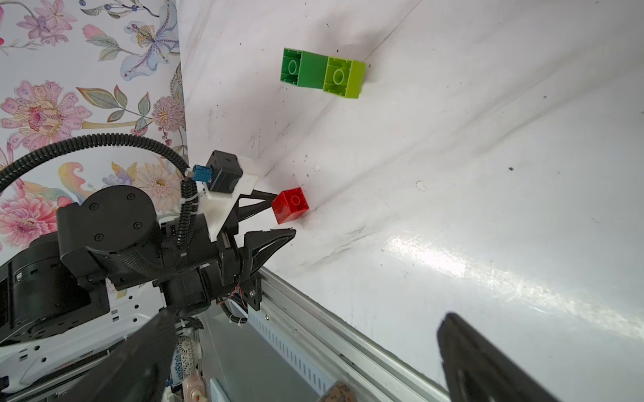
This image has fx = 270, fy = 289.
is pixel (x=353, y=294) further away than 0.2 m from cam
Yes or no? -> yes
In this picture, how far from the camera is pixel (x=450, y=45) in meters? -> 0.22 m
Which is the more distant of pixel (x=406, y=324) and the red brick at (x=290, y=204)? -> the red brick at (x=290, y=204)
